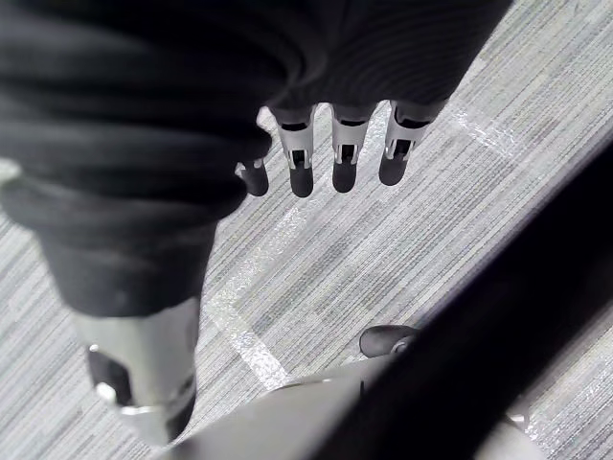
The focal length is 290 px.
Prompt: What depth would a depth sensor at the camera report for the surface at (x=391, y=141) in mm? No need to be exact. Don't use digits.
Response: one hundred forty-seven millimetres

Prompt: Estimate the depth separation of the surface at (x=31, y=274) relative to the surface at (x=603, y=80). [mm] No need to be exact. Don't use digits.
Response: two hundred nineteen millimetres

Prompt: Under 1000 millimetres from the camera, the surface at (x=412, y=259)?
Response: yes

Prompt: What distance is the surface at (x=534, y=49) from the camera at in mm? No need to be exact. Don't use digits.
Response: five hundred eighty-nine millimetres

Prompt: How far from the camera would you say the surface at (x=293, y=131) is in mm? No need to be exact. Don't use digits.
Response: one hundred forty-five millimetres

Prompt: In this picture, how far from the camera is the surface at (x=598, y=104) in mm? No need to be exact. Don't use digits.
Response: five hundred forty-eight millimetres

